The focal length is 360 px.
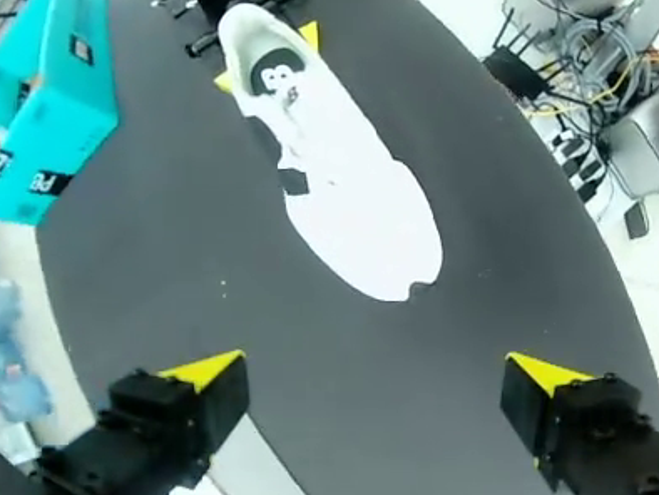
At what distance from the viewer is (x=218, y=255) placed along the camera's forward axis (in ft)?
1.202

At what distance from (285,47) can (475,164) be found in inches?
8.77

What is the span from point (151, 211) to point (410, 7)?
1.286 ft

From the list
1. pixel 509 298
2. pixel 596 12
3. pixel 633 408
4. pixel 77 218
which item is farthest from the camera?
pixel 596 12

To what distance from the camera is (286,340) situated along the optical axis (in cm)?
34.2

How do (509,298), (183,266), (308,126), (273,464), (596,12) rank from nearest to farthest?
(308,126), (509,298), (273,464), (183,266), (596,12)

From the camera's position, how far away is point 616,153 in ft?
2.415

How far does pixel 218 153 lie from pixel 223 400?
33.3 cm

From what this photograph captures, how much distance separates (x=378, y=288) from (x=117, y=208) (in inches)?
14.35

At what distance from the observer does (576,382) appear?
0.223ft

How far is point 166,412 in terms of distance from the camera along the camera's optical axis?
0.067 m

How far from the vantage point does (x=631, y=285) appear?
85.8 cm

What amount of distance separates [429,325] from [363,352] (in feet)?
0.217

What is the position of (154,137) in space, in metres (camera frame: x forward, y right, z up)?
(0.403, -0.231, 0.138)

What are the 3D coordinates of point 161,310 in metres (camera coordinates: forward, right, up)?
(0.384, -0.202, -0.075)

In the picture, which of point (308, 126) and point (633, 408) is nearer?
point (633, 408)

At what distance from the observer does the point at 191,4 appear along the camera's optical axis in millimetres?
334

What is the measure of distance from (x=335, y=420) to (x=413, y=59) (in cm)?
38.1

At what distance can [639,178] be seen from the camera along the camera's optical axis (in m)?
0.688

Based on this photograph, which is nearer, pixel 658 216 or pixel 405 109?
pixel 405 109

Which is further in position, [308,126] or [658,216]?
[658,216]

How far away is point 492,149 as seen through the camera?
30.2cm

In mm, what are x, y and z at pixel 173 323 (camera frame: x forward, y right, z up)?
(378, -185, -89)
